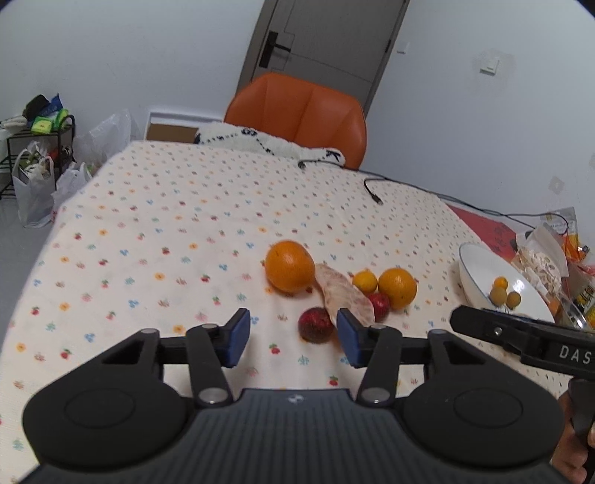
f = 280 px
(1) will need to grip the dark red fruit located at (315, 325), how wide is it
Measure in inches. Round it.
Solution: 1 in.
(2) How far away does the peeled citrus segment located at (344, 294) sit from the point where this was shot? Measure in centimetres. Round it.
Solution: 21 cm.
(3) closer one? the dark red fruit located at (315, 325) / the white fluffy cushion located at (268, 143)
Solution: The dark red fruit.
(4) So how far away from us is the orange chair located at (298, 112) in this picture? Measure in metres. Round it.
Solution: 0.87 m.
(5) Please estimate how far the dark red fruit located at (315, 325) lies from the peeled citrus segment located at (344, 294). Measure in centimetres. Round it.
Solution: 4 cm.
